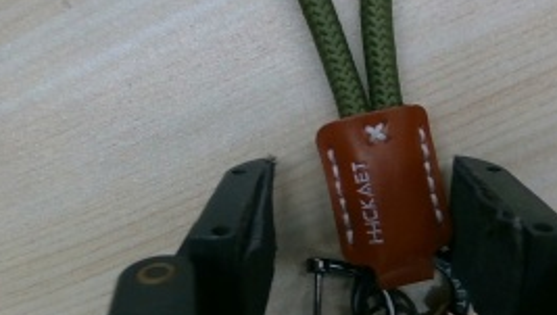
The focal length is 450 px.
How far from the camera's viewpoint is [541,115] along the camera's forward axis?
9.8 cm

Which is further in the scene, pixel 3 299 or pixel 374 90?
pixel 3 299

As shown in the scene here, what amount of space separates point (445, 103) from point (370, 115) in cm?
2.3

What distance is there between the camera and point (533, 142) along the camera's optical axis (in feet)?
0.33

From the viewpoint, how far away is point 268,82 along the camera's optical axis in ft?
0.35

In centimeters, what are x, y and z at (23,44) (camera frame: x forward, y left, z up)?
(11.2, 5.9, 2.6)

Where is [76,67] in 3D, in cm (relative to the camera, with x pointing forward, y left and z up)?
(11.1, 4.7, 2.1)

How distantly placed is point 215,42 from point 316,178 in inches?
1.53

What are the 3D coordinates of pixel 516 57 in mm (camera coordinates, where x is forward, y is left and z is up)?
(98, -54, 23)

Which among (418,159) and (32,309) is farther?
(32,309)

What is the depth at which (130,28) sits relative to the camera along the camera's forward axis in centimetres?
10.9

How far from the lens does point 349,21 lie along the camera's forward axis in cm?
10.2

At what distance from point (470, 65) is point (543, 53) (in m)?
0.02

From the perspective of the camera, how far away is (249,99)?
10.6 centimetres

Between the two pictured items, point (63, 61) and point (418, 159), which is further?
point (63, 61)

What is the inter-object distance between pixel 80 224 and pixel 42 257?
0.01 m

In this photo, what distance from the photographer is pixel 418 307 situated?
0.330 ft

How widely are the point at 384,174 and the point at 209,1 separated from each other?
5.6 cm

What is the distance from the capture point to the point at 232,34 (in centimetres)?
10.6

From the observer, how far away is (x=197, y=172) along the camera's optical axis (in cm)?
10.9
